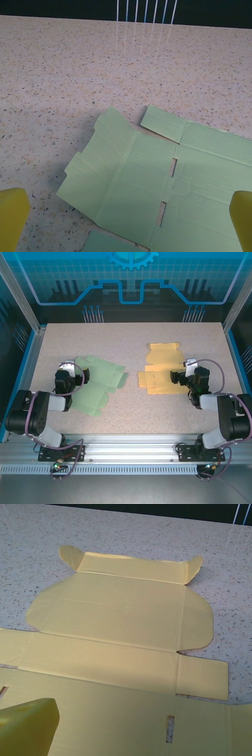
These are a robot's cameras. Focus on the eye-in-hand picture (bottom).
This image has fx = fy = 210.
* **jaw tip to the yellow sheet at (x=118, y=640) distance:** 5.1 in.
